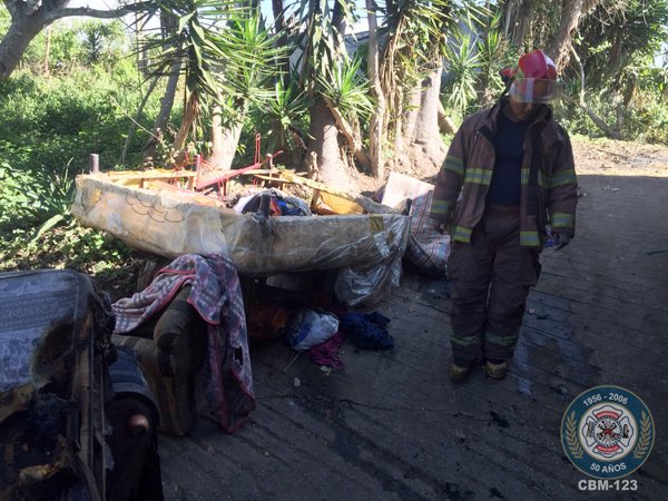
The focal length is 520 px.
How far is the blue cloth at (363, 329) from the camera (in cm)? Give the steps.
Endpoints: (339, 330), (389, 330)
Actual size: about 35.1 cm
Size in the image = 389 - 339 = 50 px
Distance = focal length * actual size / size in the image = 520 * 35.1 / 50 = 365.0 cm
